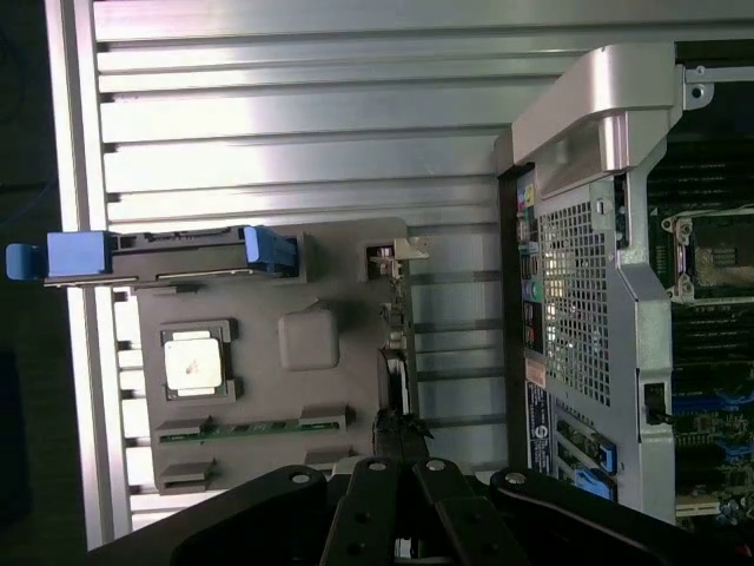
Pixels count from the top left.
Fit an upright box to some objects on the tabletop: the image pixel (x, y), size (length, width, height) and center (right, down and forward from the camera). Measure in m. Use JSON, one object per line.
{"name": "silver computer case", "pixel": [592, 142], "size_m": [0.233, 0.047, 0.167], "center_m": [0.122, 0.006, 0.296]}

